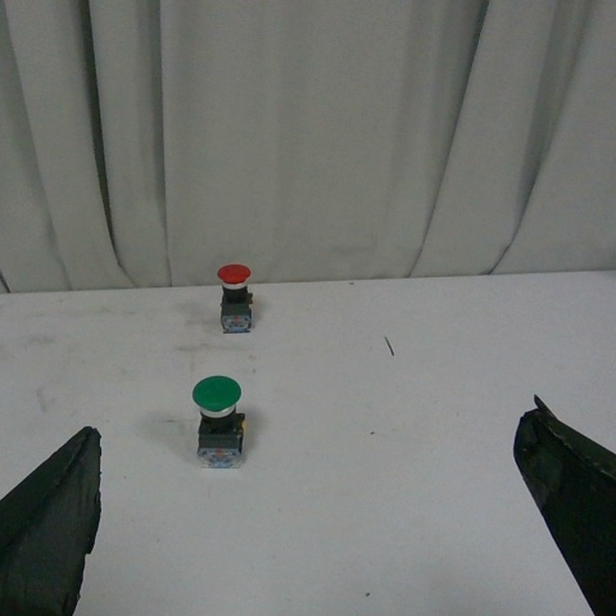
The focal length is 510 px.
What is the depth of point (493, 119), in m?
0.57
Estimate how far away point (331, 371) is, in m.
0.54
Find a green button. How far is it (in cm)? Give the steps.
Pixel: (214, 392)
Edges: (193, 393), (240, 393)
Apparent size = 240 - 193 = 47 px
True size ≈ 3.7 cm
Depth = focal length · true size / apparent size = 510 · 3.7 / 47 = 40.1 cm
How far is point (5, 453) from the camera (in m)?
0.45
